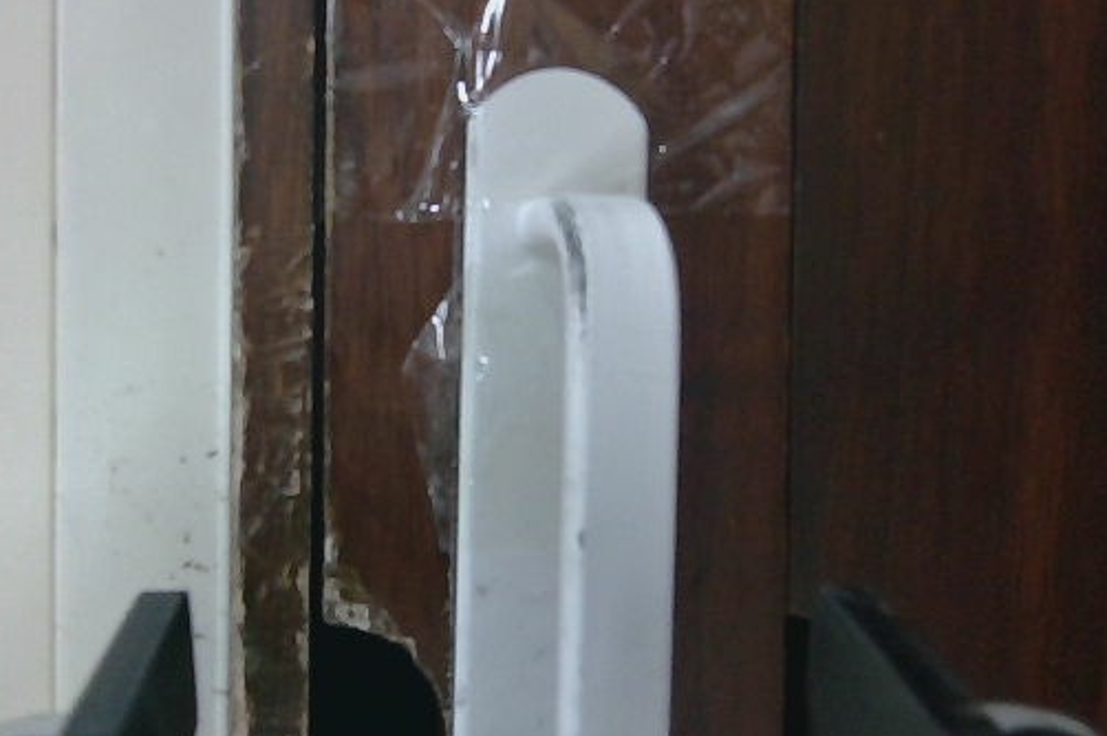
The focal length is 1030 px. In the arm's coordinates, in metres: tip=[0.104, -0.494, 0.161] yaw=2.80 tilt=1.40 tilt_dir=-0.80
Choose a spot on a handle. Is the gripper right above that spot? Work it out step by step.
Handle: at (570, 386)
Where the gripper would land: (542, 589)
Error right in the picture: about 0.030 m
Error up in the picture: about 0.027 m
Picture right, in the arm's axes = (cos(yaw), sin(yaw)) = (cos(2.80), sin(2.80)) = (-0.942, 0.335)
Picture up, in the arm's axes = (-sin(yaw), cos(yaw)) = (-0.335, -0.942)
Move = error right * picture right + error up * picture up = 0.030 * (-0.942, 0.335) + 0.027 * (-0.335, -0.942) = (-0.037, -0.015) m
Goal = tip + move = (0.104, -0.494) + (-0.037, -0.015) = (0.067, -0.509) m
Length of the move = sqrt((-0.037)^2 + (-0.015)^2) = 0.040 m
Lined up (within 0.02 m)? 0.040 >= 0.02, so no
